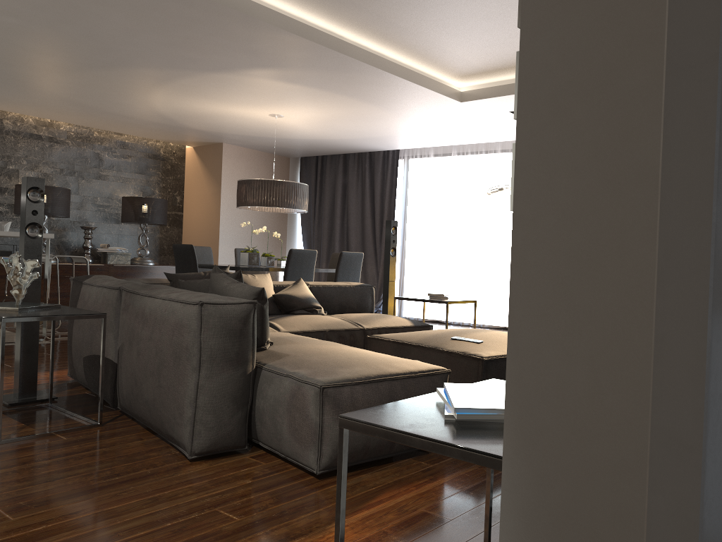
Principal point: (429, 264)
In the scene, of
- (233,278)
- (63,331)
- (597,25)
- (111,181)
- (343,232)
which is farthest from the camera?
(343,232)

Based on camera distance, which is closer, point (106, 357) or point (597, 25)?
point (597, 25)

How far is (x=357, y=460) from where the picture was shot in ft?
8.44

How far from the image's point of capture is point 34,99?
6.84 metres

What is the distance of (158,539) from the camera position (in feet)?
6.22

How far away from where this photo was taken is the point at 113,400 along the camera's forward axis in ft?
11.1

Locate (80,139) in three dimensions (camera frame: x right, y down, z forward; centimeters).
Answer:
(-471, -169, 837)

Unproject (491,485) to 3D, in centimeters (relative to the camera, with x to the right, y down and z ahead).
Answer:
(17, 61, 172)

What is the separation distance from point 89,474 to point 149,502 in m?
0.42

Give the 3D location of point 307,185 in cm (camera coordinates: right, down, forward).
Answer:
(-140, -91, 716)

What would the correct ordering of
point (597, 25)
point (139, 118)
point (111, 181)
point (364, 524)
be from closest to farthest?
point (597, 25) → point (364, 524) → point (139, 118) → point (111, 181)

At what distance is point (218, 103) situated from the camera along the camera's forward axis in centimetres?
668

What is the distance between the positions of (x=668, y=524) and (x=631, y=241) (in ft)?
1.22

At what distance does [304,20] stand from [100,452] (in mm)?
3395

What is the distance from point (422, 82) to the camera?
225 inches

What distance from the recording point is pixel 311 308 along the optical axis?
4705 mm

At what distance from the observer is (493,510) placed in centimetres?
223

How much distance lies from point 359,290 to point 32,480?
330 centimetres

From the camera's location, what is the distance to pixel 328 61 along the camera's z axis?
16.8ft

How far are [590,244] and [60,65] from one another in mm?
6225

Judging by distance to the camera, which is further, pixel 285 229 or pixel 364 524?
pixel 285 229

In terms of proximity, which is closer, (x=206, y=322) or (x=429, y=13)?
(x=206, y=322)

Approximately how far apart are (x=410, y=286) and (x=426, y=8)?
5370mm
